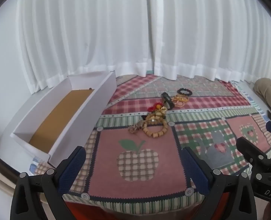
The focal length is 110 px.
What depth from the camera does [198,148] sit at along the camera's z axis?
29.2 centimetres

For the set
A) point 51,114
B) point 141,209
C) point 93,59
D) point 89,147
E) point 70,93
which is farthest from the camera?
point 93,59

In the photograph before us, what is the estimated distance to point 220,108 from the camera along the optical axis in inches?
16.85

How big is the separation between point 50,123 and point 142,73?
0.574m

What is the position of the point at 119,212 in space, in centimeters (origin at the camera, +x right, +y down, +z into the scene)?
(-3.5, 23.3, 17.9)

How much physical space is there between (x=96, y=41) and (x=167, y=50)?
0.435 metres

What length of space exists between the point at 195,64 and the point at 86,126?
2.279ft

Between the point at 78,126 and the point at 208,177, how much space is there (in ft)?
1.039

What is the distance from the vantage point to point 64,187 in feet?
0.180

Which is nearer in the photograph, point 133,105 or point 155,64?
point 133,105

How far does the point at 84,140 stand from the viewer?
1.062 ft

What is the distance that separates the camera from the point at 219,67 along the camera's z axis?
24.51 inches

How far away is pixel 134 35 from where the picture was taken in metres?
0.562

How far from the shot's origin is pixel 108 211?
18.4 centimetres

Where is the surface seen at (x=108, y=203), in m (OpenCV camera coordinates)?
(-0.062, 0.214, 0.190)

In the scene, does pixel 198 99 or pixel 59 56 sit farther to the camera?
pixel 59 56

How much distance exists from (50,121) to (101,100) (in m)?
0.276

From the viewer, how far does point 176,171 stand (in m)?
0.246

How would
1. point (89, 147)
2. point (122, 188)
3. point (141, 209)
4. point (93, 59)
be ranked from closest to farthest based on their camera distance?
point (141, 209) → point (122, 188) → point (89, 147) → point (93, 59)

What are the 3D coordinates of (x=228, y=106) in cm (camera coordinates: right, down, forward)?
(46.6, -2.2, 43.5)

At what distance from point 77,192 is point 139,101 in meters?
0.409

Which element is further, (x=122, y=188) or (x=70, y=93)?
(x=70, y=93)

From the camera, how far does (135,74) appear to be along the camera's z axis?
720mm
